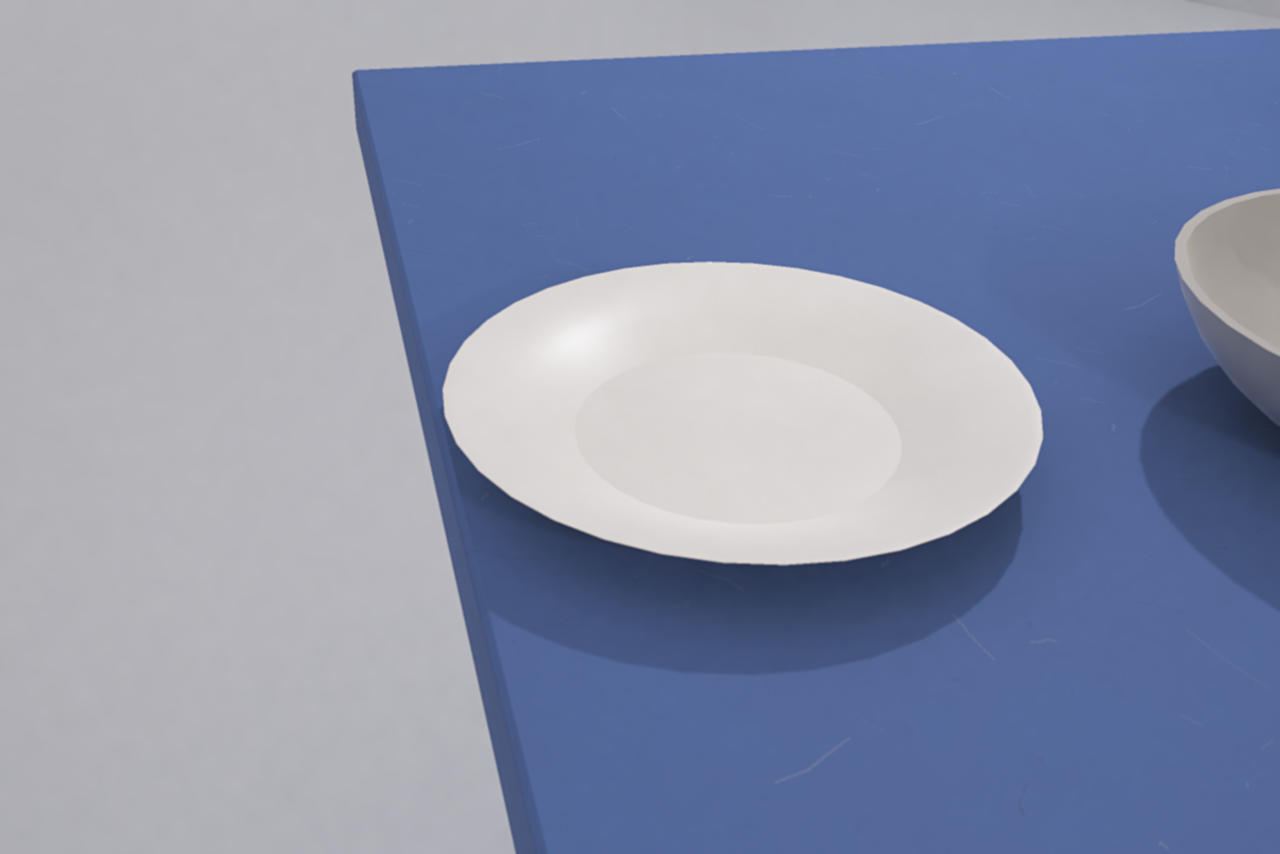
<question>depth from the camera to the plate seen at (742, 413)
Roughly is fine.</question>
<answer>The scene depth at the plate seen at (742, 413) is 15 in.</answer>
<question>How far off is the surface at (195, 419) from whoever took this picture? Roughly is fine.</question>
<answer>The scene depth at the surface at (195, 419) is 63 in.</answer>
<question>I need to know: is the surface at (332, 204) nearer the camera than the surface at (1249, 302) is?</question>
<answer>Nope.</answer>
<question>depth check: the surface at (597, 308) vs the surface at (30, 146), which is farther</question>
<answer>When the surface at (597, 308) and the surface at (30, 146) are compared by camera distance, the farther is the surface at (30, 146).</answer>
